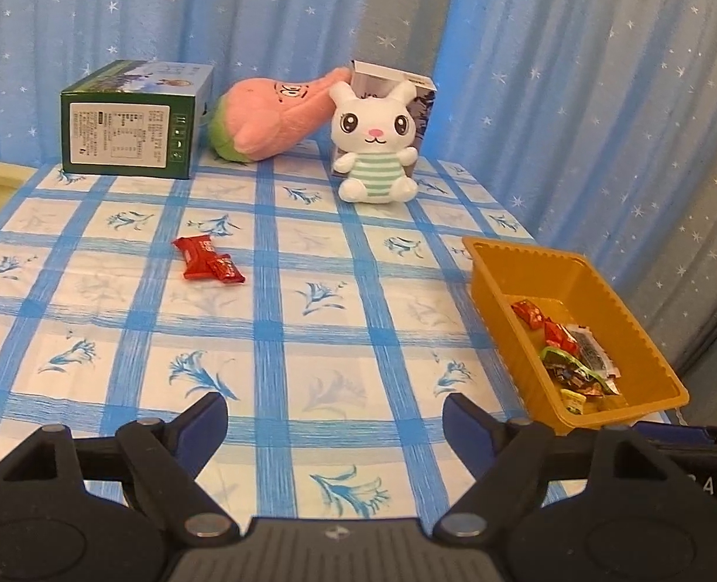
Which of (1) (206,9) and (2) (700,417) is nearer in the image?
(1) (206,9)

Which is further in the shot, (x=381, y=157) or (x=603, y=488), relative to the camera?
(x=381, y=157)

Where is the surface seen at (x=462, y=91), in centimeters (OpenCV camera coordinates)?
(23.0, -43.5, 86.9)

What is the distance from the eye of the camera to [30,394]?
0.907 ft

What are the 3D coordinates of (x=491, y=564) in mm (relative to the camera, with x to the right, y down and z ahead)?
(19, 39, 51)

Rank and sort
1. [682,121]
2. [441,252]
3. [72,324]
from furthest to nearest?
[682,121] > [441,252] > [72,324]

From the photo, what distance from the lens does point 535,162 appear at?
3.019 feet

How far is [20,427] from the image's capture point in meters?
0.252

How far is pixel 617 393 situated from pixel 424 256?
0.305 metres

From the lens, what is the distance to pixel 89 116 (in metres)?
0.495

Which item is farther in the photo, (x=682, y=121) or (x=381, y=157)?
(x=682, y=121)

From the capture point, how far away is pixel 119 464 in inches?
3.19

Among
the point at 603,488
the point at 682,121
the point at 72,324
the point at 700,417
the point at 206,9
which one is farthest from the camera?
the point at 700,417

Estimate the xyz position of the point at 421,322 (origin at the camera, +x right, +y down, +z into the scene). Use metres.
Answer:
(0.070, 0.034, 0.478)

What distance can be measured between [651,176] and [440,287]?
0.824 m

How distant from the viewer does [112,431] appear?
28.3 cm

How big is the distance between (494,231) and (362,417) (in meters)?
0.457

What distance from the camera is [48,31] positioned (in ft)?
2.433

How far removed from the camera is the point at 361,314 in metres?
0.463

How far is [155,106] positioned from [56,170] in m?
0.196

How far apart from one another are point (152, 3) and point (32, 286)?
2.314 feet

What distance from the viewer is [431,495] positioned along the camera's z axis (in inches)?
12.40

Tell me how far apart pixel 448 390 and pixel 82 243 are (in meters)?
0.431
